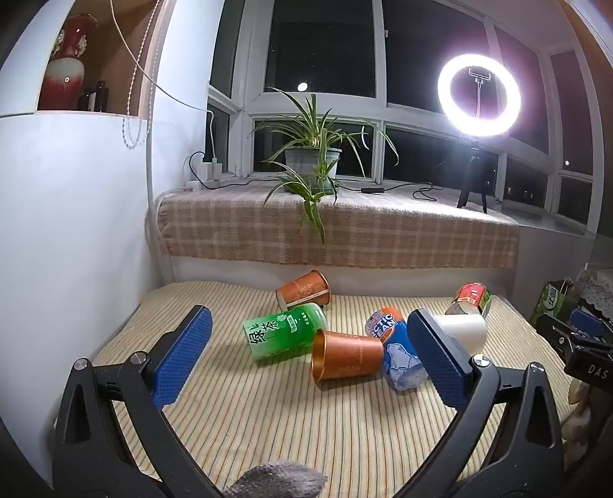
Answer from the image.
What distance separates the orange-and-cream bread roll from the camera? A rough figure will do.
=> Not visible
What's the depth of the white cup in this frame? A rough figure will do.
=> 0.28 metres
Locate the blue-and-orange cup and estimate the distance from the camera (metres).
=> (398, 351), 0.27 metres
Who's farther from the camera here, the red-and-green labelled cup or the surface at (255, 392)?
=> The red-and-green labelled cup
